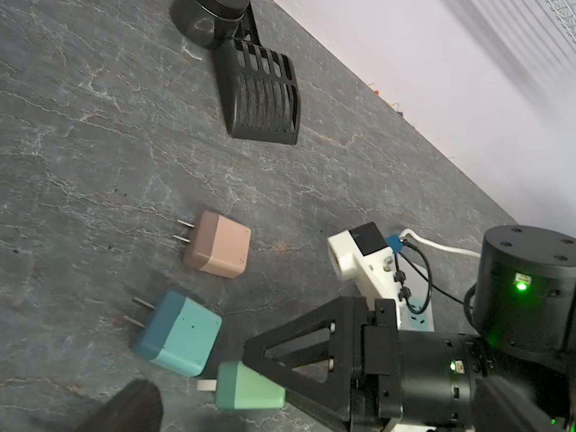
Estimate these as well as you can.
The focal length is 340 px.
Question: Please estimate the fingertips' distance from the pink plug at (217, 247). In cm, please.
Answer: Roughly 18.4 cm.

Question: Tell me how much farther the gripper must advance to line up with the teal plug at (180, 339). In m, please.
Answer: Approximately 0.100 m.

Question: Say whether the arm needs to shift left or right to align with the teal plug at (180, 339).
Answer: My answer: left.

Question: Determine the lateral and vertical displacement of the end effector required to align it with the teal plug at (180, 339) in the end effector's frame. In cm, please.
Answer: It's 8.6 cm left and 8.6 cm down in the gripper's frame.

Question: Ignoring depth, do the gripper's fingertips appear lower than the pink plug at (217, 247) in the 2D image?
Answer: Yes.

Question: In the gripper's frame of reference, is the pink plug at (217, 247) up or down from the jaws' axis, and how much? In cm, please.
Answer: Move 5.7 cm down.

